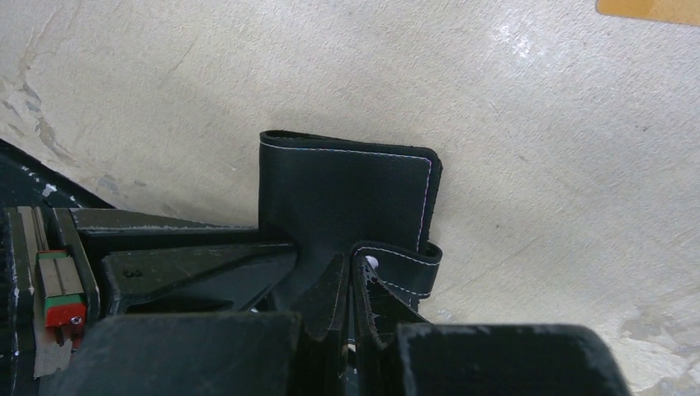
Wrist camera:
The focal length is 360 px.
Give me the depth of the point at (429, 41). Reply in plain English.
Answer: Somewhere near 13.3 cm.
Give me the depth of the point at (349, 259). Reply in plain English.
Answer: Somewhere near 13.6 cm.
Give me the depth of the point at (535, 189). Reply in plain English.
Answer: Somewhere near 14.7 cm.
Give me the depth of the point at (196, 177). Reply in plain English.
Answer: Somewhere near 17.9 cm.
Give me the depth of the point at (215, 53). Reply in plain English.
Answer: Somewhere near 15.0 cm.
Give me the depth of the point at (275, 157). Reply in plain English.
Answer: Somewhere near 15.6 cm.
